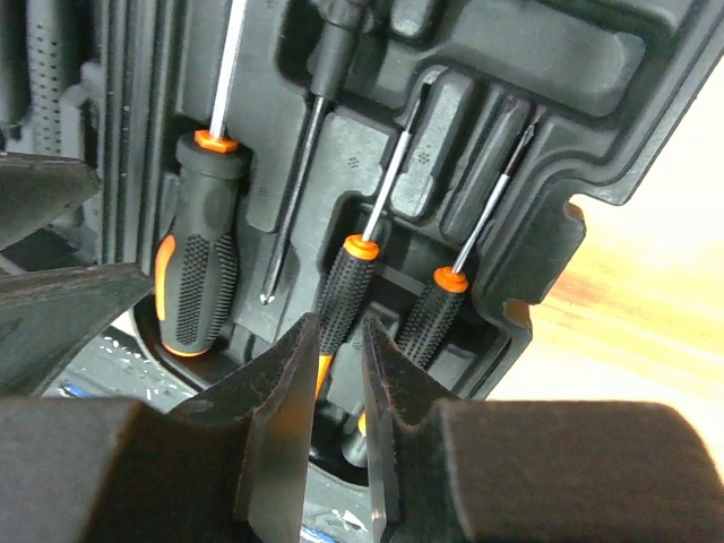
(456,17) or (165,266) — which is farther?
(165,266)

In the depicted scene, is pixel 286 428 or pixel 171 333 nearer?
pixel 286 428

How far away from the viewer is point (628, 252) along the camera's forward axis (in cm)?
13.6

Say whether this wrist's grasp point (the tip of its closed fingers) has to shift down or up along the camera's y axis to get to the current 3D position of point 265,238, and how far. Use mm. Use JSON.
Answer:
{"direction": "up", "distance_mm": 31}

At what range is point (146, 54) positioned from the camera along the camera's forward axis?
0.141 m

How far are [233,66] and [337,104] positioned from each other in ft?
0.121

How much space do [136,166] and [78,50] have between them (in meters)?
0.058

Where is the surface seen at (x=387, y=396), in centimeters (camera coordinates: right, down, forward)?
(0.5, 2.4, 8.2)

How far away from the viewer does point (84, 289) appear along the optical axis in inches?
4.92

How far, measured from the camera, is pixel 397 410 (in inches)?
2.89

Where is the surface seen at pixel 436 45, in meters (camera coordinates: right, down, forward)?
(0.023, -0.066, 0.130)

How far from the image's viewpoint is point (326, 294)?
0.156m

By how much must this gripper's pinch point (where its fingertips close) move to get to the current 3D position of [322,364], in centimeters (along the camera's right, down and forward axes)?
(-0.7, 1.7, 1.7)

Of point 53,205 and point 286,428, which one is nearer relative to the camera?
point 286,428

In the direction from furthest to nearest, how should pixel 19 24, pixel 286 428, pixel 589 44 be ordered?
1. pixel 19 24
2. pixel 589 44
3. pixel 286 428

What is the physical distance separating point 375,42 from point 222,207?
0.078 meters

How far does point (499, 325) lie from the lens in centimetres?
12.9

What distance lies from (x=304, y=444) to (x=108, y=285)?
0.247 feet

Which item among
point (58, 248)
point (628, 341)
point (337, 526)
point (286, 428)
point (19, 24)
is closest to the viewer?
point (286, 428)

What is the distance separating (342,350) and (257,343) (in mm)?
60

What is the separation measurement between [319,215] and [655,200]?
0.336ft

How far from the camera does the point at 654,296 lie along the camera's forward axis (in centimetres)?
13.8

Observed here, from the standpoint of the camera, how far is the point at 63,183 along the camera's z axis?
6.09 inches

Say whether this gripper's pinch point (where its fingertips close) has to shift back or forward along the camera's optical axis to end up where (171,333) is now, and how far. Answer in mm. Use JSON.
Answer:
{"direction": "forward", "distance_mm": 37}

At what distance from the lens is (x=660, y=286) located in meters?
0.136

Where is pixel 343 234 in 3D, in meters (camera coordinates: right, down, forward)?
(-0.005, -0.012, 0.153)

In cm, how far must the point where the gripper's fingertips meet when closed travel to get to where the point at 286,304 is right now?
3.1
